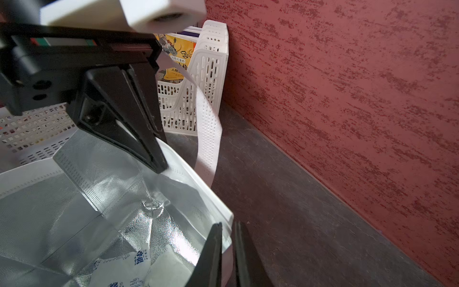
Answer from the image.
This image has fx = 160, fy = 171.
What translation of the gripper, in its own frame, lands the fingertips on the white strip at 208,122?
1.8 cm left, 3.8 cm up, 7.0 cm forward

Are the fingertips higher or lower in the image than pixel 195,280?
Higher

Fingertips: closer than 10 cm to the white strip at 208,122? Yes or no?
Yes

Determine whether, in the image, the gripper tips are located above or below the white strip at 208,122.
Below

